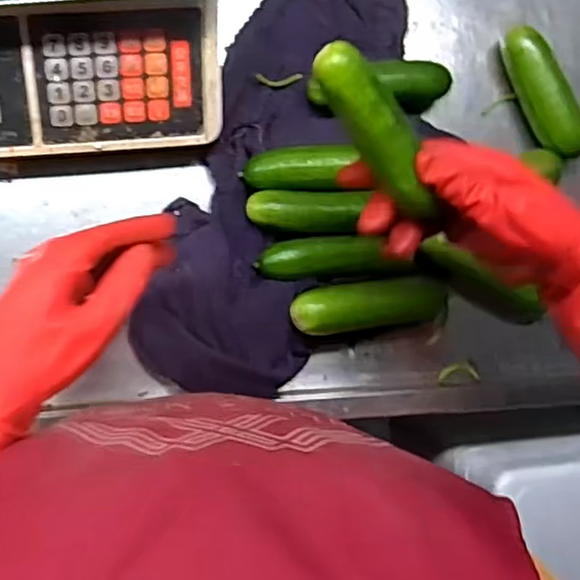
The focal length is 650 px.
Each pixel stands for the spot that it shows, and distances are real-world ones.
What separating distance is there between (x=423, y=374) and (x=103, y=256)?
30.7 cm

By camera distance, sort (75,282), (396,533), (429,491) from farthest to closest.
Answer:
(75,282) > (429,491) > (396,533)

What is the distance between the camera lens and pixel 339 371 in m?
0.551

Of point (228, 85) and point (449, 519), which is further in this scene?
point (228, 85)

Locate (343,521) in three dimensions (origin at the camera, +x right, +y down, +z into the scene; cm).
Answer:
(1.9, 9.1, 27.6)

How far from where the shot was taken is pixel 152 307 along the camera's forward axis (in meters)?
0.498

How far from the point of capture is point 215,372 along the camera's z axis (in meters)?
0.480

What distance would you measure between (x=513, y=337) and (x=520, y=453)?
0.102m

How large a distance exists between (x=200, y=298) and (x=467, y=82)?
0.976 feet

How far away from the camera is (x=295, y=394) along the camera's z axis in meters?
0.543

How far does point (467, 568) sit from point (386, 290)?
27.4 centimetres

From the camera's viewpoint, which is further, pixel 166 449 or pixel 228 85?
pixel 228 85

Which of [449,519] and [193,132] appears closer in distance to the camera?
[449,519]

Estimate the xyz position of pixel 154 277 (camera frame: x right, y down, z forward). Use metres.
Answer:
(-0.108, -0.010, 0.505)

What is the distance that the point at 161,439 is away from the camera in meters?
0.331

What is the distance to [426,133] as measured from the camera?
552mm

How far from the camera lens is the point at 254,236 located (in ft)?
1.675

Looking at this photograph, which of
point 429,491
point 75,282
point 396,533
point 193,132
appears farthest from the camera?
point 193,132

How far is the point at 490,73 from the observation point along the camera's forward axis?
0.572 meters

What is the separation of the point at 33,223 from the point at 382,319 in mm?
285

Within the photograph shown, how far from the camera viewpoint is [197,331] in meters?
0.482

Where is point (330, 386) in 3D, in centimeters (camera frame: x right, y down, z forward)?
(3.0, 7.5, 54.9)

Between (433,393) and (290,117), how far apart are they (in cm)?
25.2
